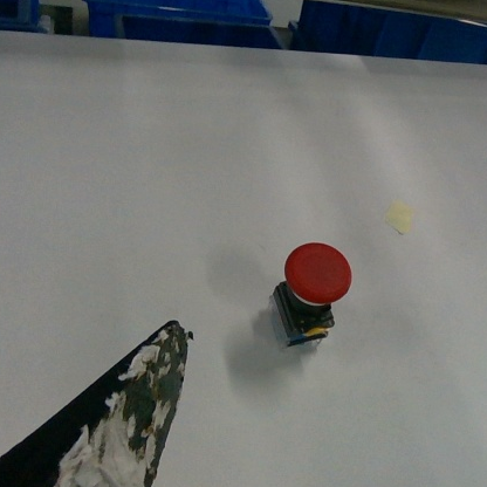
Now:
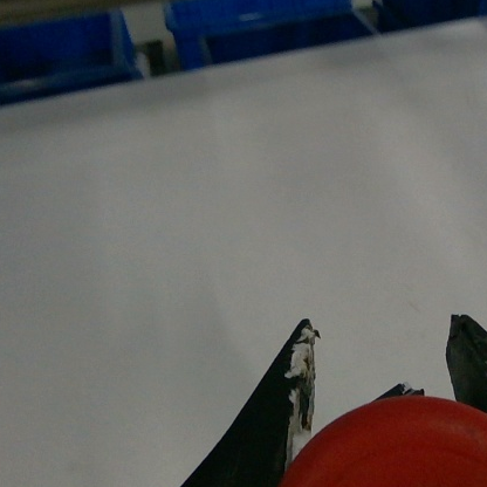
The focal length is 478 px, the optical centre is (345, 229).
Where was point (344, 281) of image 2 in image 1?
[211, 221]
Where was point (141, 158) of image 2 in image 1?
[51, 97]
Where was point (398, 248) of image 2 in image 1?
[259, 206]
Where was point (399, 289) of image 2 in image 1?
[253, 234]
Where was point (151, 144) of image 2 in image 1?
[62, 88]
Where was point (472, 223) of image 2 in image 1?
[319, 198]
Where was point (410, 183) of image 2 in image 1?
[278, 162]
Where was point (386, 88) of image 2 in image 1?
[276, 89]
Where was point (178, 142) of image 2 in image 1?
[88, 92]
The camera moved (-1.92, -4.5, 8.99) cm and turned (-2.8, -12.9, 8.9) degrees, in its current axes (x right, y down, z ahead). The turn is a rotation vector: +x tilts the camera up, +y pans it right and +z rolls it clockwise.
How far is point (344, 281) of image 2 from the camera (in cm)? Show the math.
Match in image 1: (211, 221)
Lens distortion: small
Corrected for the turn = (211, 221) rotated by (2.8, 12.9, -8.9) degrees = (320, 210)
Shift in y = 210 - 281 = -71 px
Pixels from centre = 210 - 229 = -19 px
Depth = (focal length × move down - pixels from centre × move ahead) / shift = (478 × (-4.5) - (-19) × 8.99) / (-71) = (-2151 - (-170.81)) / (-71) = -1980.19 / (-71) = 27.9 cm
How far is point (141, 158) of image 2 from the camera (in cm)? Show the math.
Match in image 1: (51, 97)
Lens distortion: small
Corrected for the turn = (51, 97) rotated by (2.8, 12.9, -8.9) degrees = (164, 122)
Shift in y = 122 - 158 = -36 px
Pixels from centre = 122 - 229 = -107 px
Depth = (focal length × move down - pixels from centre × move ahead) / shift = (478 × (-4.5) - (-107) × 8.99) / (-36) = (-2151 - (-961.93)) / (-36) = -1189.07 / (-36) = 33.0 cm
